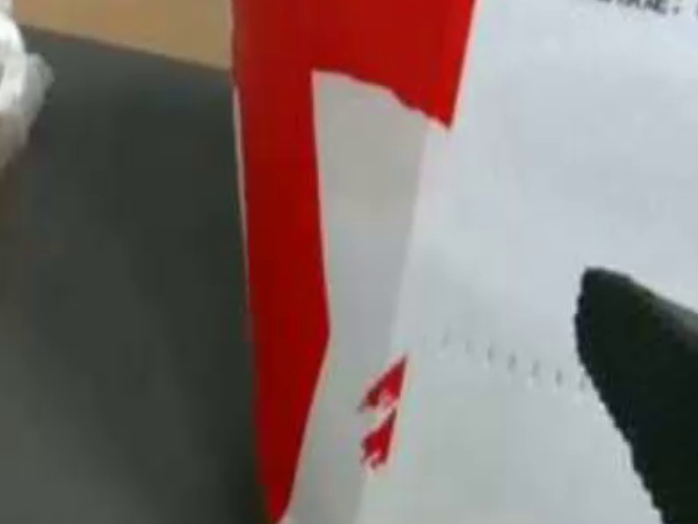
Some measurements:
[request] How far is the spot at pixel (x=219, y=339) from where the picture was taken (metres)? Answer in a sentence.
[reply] From where the picture was taken, the spot at pixel (x=219, y=339) is about 0.36 m away.
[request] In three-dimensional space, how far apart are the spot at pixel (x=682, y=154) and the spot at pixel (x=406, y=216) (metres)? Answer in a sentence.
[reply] The distance separating the spot at pixel (x=682, y=154) and the spot at pixel (x=406, y=216) is roughly 0.05 m.
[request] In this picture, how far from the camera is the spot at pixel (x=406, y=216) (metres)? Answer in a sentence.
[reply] The estimated depth of the spot at pixel (x=406, y=216) from the camera is 0.20 m.
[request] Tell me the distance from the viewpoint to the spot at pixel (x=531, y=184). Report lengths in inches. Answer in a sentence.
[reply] Relative to the camera, the spot at pixel (x=531, y=184) sits at a depth of 8 in.
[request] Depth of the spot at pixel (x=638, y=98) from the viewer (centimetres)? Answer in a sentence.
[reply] The estimated depth of the spot at pixel (x=638, y=98) from the camera is 19 cm.
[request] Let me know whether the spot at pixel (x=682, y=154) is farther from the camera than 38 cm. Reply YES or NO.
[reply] NO
